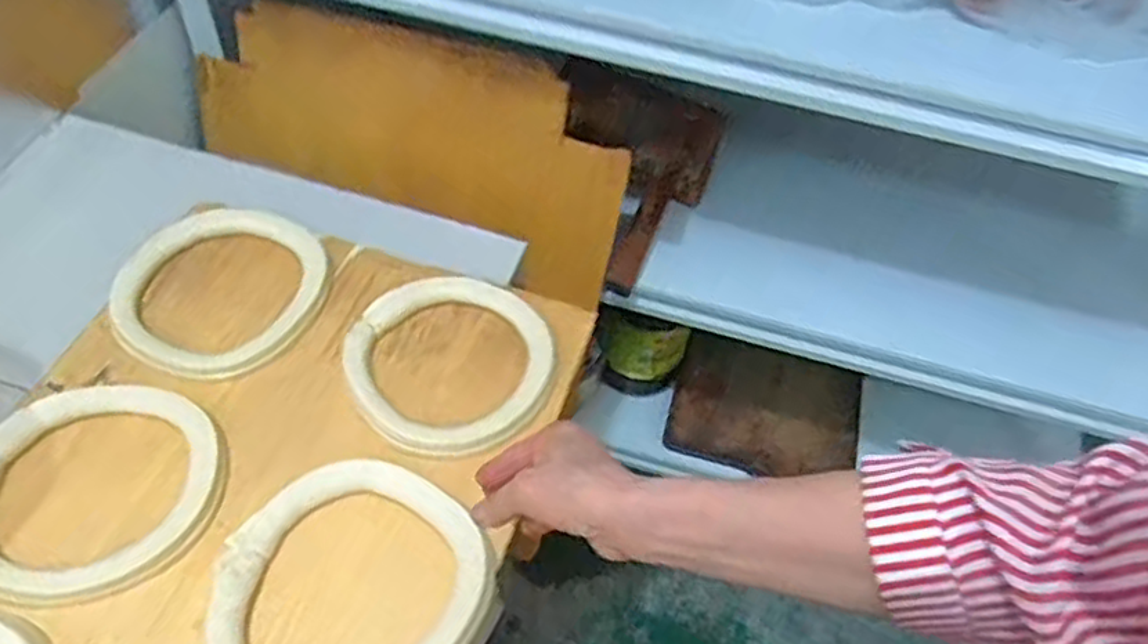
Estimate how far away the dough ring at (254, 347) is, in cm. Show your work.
Edges: (108, 294), (324, 292)
True size ≈ 19.0 cm
Size in the image = √((324 - 108)² + (294 - 292)²) = 216 px
Focal length ≈ 850 px
Depth = focal length · true size / size in the image = 850 · 19.0 / 216 = 74.8 cm
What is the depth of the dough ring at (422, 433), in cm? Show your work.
Edges: (341, 364), (556, 364)
True size ≈ 18.0 cm
Size in the image = 556 - 341 = 215 px
Depth = focal length · true size / size in the image = 850 · 18.0 / 215 = 71.2 cm
